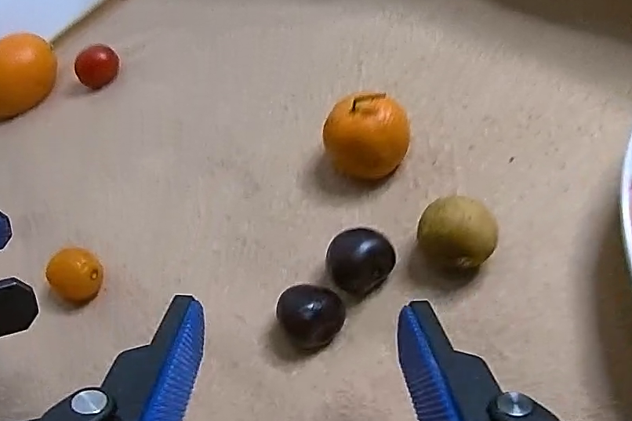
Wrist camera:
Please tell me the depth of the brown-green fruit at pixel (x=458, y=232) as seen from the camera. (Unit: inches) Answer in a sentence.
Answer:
Relative to the camera, the brown-green fruit at pixel (x=458, y=232) sits at a depth of 6 in.
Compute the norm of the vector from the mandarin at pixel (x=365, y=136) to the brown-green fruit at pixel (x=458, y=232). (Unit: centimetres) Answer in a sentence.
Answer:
The segment joining the mandarin at pixel (x=365, y=136) and the brown-green fruit at pixel (x=458, y=232) has a length of 6 cm.
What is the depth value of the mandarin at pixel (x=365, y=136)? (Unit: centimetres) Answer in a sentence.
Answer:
Relative to the camera, the mandarin at pixel (x=365, y=136) sits at a depth of 19 cm.
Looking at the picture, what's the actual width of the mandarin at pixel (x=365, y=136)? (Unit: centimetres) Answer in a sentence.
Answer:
In reality, the mandarin at pixel (x=365, y=136) is 4 cm wide.
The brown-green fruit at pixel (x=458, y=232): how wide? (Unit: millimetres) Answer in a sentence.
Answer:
A gripper closing on the brown-green fruit at pixel (x=458, y=232) needs an opening of about 28 mm.
